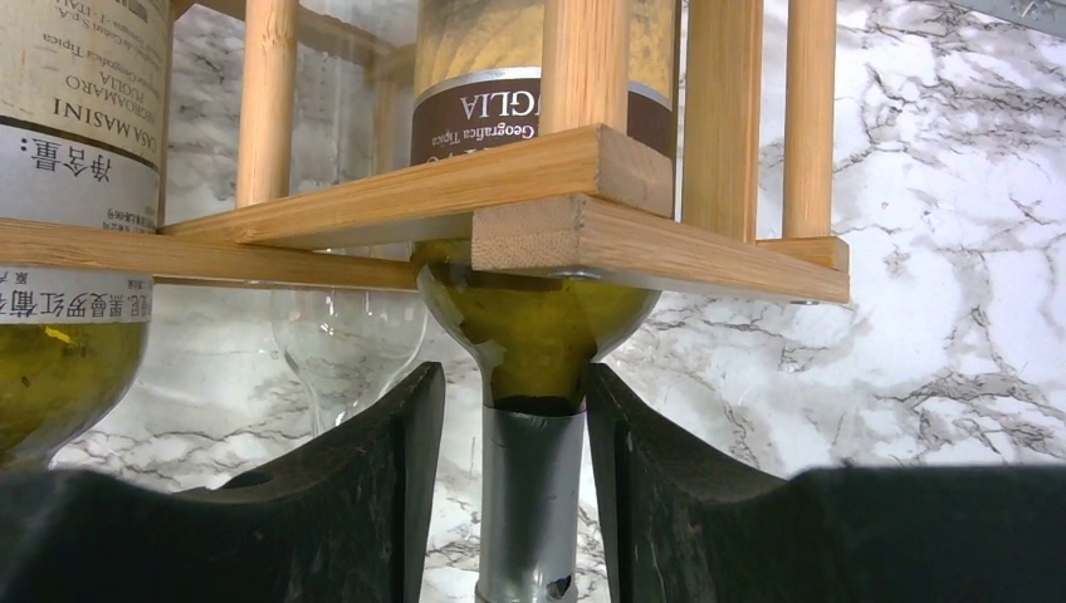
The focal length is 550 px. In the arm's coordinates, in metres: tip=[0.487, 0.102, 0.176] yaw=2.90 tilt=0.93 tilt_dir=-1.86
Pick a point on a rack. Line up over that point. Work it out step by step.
Rack: pixel (557, 200)
Where the gripper would land: (516, 374)
Offset right in the picture: about 0.005 m
Offset up in the picture: about 0.027 m
Picture right, in the arm's axes = (cos(yaw), sin(yaw)) = (cos(2.90), sin(2.90)) = (-0.971, 0.239)
Picture up, in the arm's axes = (-sin(yaw), cos(yaw)) = (-0.239, -0.971)
Move = offset right * picture right + offset up * picture up = 0.005 * (-0.971, 0.239) + 0.027 * (-0.239, -0.971) = (-0.011, -0.025) m
Target = tip + move = (0.487, 0.102) + (-0.011, -0.025) = (0.476, 0.077) m
Distance to move = sqrt((-0.011)^2 + (-0.025)^2) = 0.027 m
Lined up to begin with (within 0.02 m)? 0.027 >= 0.02, so no
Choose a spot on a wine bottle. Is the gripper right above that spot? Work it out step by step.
Wine bottle: pixel (83, 49)
Where the gripper would land: (516, 374)
Offset right in the picture: about -0.098 m
Offset up in the picture: about 0.076 m
Picture right, in the arm's axes = (cos(yaw), sin(yaw)) = (cos(2.90), sin(2.90)) = (-0.971, 0.239)
Picture up, in the arm's axes = (-sin(yaw), cos(yaw)) = (-0.239, -0.971)
Move = offset right * picture right + offset up * picture up = -0.098 * (-0.971, 0.239) + 0.076 * (-0.239, -0.971) = (0.077, -0.097) m
Target = tip + move = (0.487, 0.102) + (0.077, -0.097) = (0.564, 0.005) m
Distance to move = sqrt(0.077^2 + (-0.097)^2) = 0.124 m
Lined up (within 0.02 m)? 0.124 >= 0.02, so no
